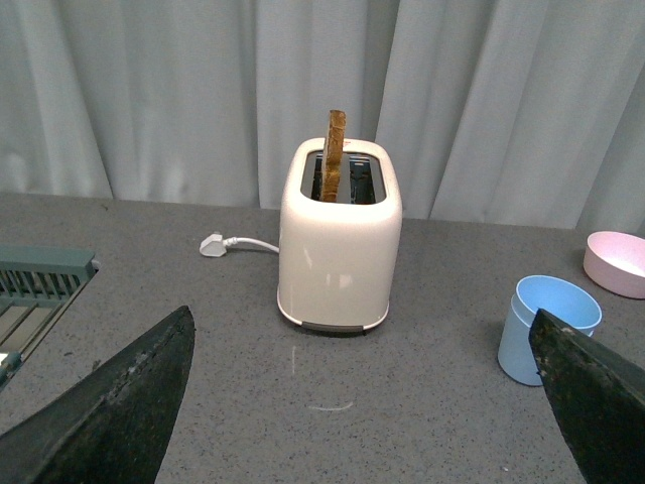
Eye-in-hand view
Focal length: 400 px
Query: How far from the camera would you say the surface at (290,214) is?
[A] 24.9 cm [B] 40.1 cm
Result: [B]
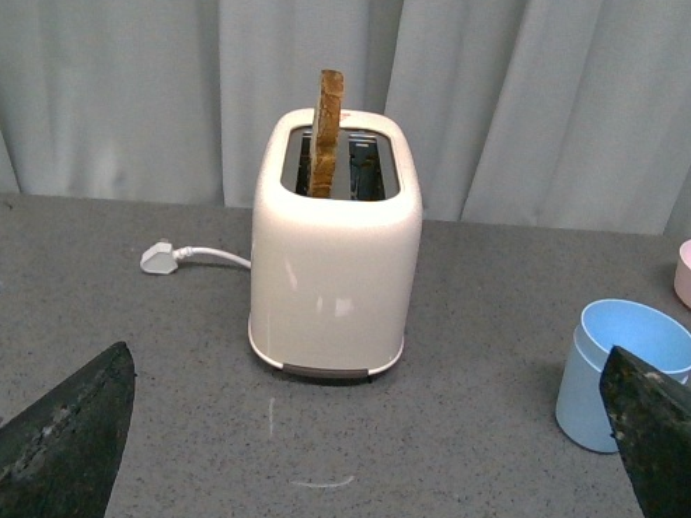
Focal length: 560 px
Query: How far from the camera would you say the surface at (160,193) is?
[A] 133.2 cm [B] 38.6 cm [C] 71.7 cm
Result: [C]
